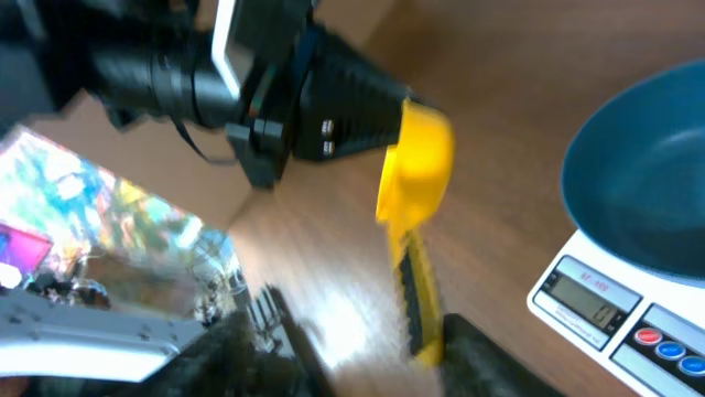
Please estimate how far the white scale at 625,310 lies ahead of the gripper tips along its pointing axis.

15.2 centimeters in the pointing direction.

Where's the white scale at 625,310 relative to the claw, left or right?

From what I can see, right.

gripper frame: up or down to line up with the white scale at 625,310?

Go down.

